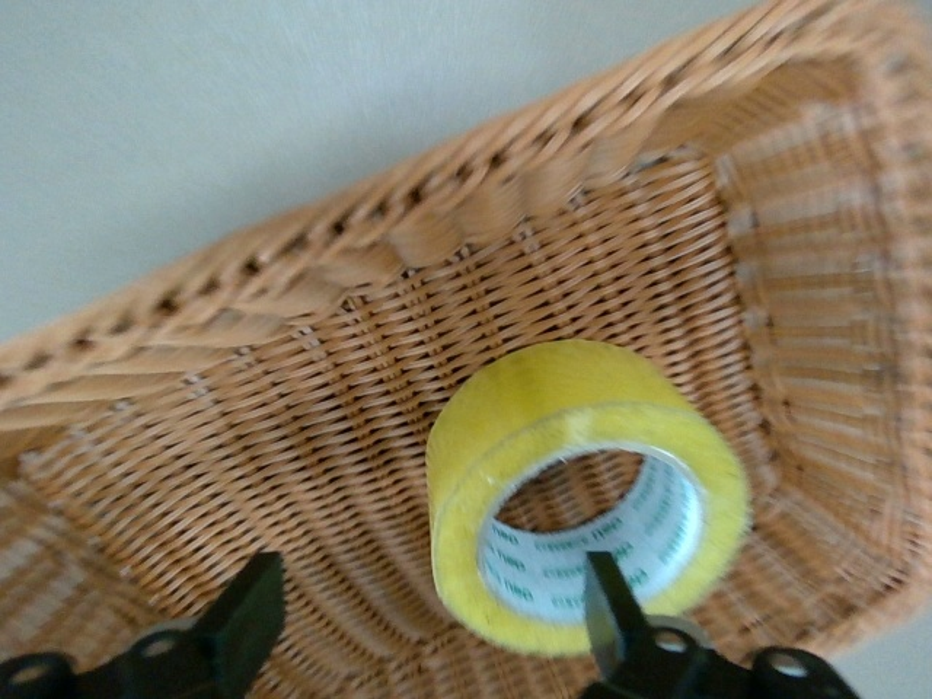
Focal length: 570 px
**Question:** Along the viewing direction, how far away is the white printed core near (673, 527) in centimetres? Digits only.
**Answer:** 21.4

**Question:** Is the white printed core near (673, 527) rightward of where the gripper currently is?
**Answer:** Yes.

